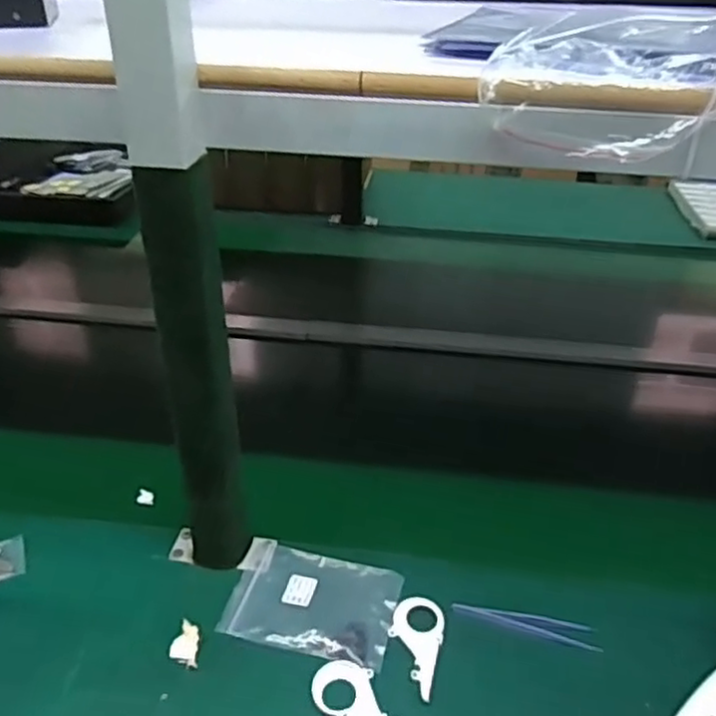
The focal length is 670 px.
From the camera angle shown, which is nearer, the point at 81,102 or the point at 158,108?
the point at 158,108

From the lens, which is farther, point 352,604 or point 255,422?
point 255,422

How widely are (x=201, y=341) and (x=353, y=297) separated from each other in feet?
3.73

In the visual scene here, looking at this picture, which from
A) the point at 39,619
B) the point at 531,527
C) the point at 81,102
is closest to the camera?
the point at 81,102

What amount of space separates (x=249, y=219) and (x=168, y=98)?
0.90m

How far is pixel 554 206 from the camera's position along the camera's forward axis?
1537 mm

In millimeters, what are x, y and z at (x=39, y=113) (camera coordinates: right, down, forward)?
(-231, -178, 486)

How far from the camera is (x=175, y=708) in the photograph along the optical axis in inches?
21.66

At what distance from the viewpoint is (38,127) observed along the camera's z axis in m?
0.49

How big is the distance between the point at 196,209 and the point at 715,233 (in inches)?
50.90

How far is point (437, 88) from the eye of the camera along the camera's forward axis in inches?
16.94

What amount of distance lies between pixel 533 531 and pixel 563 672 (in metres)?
0.77

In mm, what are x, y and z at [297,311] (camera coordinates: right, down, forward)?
(-146, -113, 1630)

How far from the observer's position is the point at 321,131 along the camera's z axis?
0.48 metres

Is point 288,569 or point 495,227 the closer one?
point 288,569

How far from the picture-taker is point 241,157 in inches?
57.34

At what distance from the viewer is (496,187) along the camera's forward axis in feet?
5.10

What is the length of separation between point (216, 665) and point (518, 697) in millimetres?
252

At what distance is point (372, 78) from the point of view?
1.440 feet

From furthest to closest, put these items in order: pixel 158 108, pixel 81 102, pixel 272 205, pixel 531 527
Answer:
1. pixel 272 205
2. pixel 531 527
3. pixel 81 102
4. pixel 158 108

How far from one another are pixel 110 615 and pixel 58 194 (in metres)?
1.16

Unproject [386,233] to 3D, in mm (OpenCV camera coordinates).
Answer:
(62, -272, 1462)

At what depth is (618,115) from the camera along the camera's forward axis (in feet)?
1.42
